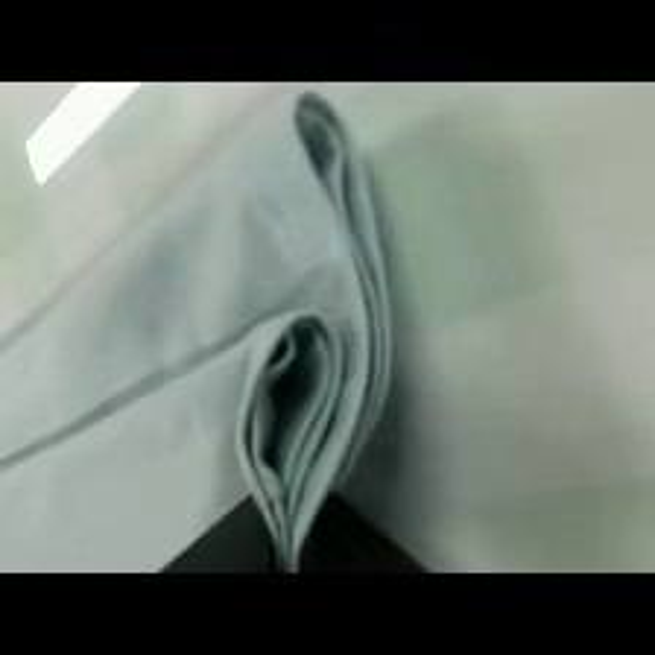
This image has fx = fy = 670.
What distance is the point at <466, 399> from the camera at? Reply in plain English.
Somewhere near 5.6 inches.
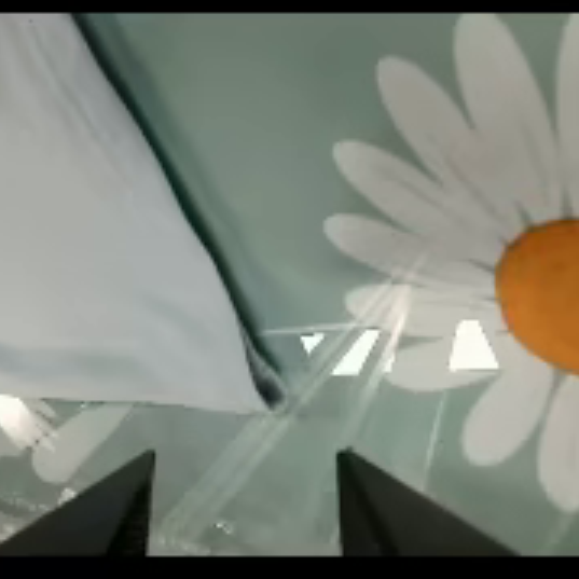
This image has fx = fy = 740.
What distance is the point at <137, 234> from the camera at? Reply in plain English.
Somewhere near 8.8 inches.
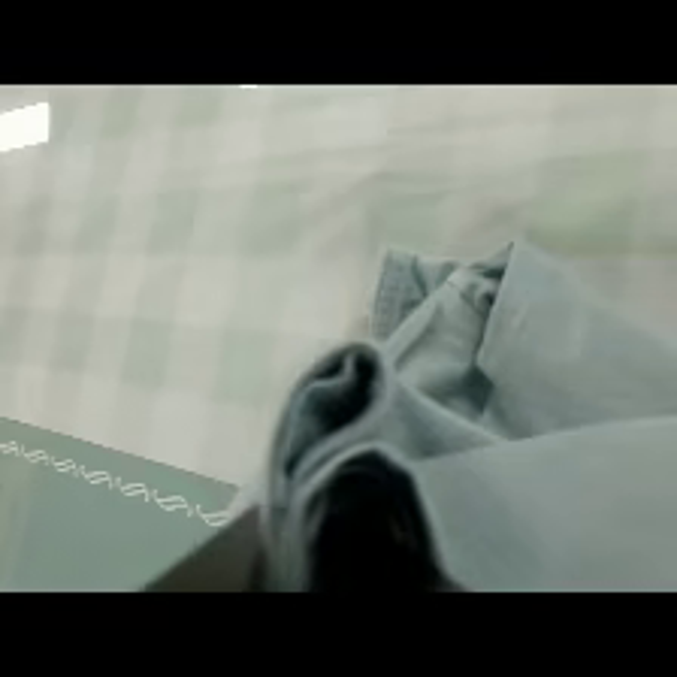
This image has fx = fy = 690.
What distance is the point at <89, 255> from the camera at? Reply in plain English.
Somewhere near 18.5 inches.
